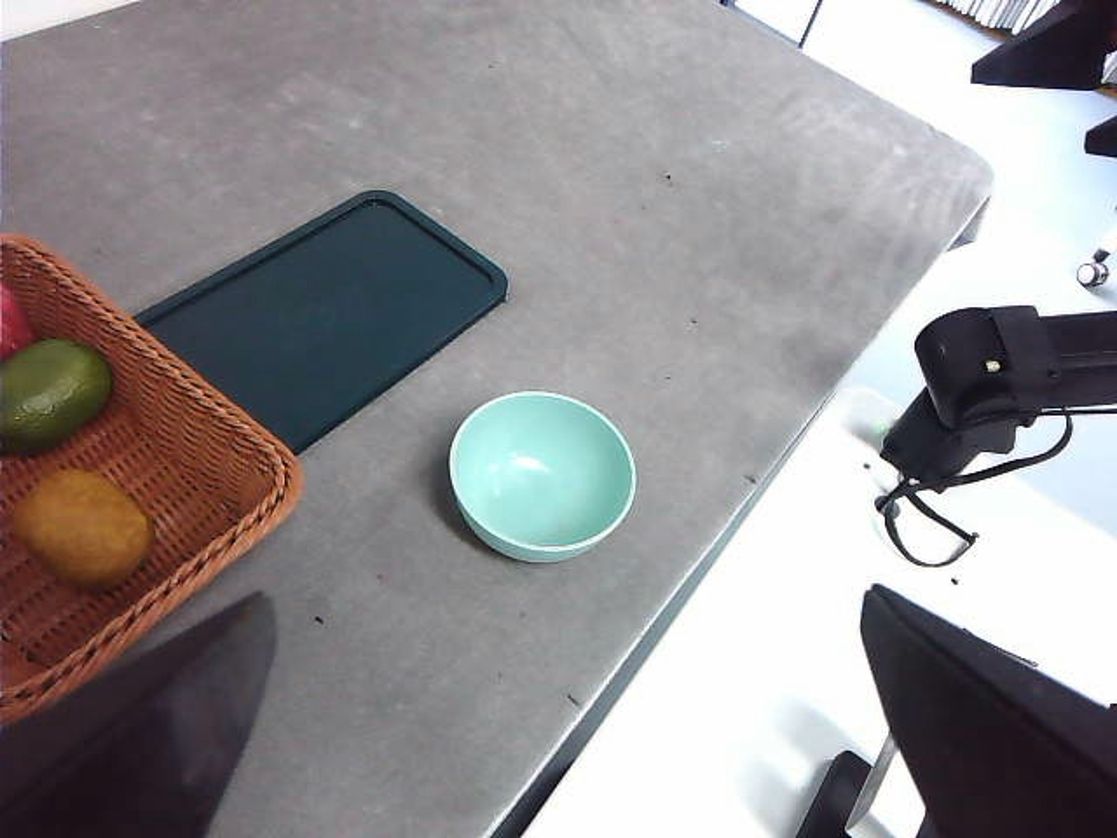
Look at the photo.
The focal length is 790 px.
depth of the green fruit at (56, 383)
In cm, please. Roughly 46.8 cm
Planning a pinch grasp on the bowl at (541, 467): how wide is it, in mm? Roughly 122 mm
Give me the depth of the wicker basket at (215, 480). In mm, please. Roughly 492 mm
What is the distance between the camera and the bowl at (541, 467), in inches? Roughly 22.1 in
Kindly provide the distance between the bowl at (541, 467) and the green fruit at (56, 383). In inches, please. Roughly 11.9 in
